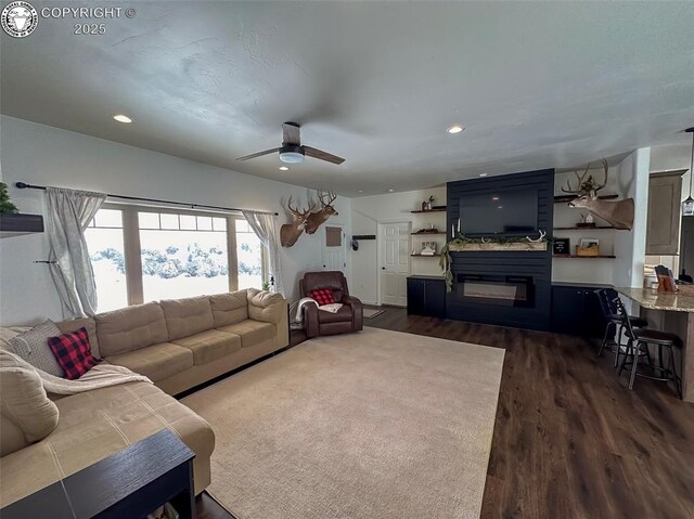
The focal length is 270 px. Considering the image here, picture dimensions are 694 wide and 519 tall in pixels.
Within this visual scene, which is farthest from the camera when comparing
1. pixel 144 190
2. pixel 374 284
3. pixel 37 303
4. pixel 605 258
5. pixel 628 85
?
pixel 374 284

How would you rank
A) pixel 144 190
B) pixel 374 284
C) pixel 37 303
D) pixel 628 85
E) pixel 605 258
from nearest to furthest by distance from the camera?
pixel 628 85
pixel 37 303
pixel 144 190
pixel 605 258
pixel 374 284

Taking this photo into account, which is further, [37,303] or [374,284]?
[374,284]

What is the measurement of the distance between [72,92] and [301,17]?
1.94 metres

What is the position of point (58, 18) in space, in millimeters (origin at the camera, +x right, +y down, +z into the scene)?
(-1459, -1215, 1382)

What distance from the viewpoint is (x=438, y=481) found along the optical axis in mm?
1808

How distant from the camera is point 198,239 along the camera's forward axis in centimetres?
401

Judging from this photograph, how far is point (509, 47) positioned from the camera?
1.61 m

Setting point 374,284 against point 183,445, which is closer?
point 183,445

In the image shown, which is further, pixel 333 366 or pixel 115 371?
pixel 333 366

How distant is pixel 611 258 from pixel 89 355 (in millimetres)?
7128

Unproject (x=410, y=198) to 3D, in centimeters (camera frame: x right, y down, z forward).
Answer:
(148, -142, 639)

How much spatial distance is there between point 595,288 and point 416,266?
3149mm

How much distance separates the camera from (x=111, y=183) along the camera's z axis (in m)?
3.06

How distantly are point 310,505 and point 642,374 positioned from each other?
387cm

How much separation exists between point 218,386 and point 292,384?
0.82 m

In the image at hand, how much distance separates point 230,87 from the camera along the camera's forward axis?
1990mm

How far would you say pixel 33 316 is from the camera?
101 inches

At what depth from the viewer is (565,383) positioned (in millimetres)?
3006

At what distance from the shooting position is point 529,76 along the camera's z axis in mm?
1899

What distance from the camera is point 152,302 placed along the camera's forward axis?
10.5ft

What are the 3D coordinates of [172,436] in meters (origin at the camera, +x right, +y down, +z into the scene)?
(-0.75, 0.76, 1.17)

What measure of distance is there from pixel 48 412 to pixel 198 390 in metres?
1.49
